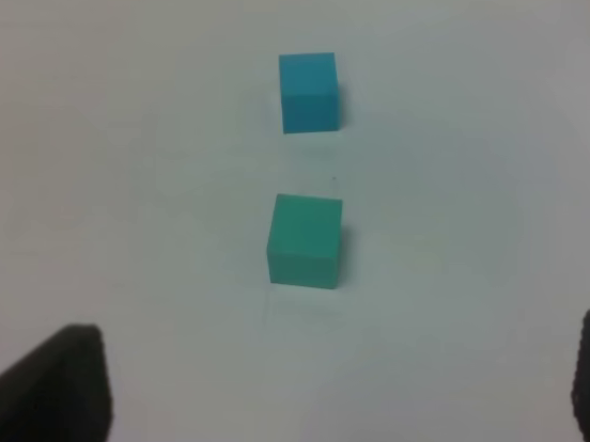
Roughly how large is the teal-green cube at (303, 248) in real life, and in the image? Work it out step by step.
True size ≈ 5.2 cm
Edge pixels: (300, 285), (308, 198)
Size in the image = √((308 - 300)² + (285 - 198)²) = 87 px
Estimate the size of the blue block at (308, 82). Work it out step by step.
True size ≈ 5.4 cm
Edge pixels: (307, 54), (312, 131)
Size in the image = √((312 - 307)² + (131 - 54)²) = 77 px
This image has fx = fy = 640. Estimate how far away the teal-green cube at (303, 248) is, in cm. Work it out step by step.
Distance = focal length × true size / size in the image = 640 × 5.2 / 87 = 38.3 cm
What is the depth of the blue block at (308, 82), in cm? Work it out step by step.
Distance = focal length × true size / size in the image = 640 × 5.4 / 77 = 44.9 cm
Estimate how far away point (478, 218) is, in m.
0.42
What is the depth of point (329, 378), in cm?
35.2
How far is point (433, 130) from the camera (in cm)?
46.5
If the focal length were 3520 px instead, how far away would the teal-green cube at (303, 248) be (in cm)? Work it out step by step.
Distance = focal length × true size / size in the image = 3520 × 5.2 / 87 = 210.4 cm
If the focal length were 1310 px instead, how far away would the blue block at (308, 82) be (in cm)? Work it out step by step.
Distance = focal length × true size / size in the image = 1310 × 5.4 / 77 = 91.9 cm
